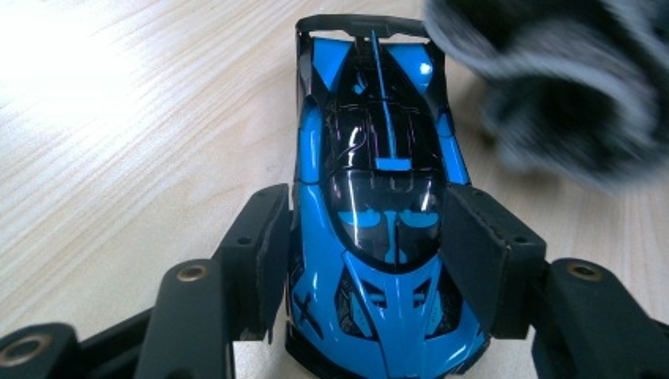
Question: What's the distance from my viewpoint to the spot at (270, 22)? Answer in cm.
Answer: 21.0 cm from the camera.

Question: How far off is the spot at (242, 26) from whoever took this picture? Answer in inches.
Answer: I'd estimate 8.1 in.

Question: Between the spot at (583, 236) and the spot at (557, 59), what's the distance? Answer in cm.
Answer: About 7.7 cm apart.

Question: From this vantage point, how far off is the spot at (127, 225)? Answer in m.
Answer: Estimated at 0.132 m.

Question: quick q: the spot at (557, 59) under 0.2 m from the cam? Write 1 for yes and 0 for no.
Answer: 1

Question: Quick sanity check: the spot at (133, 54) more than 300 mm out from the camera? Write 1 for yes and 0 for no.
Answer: 0

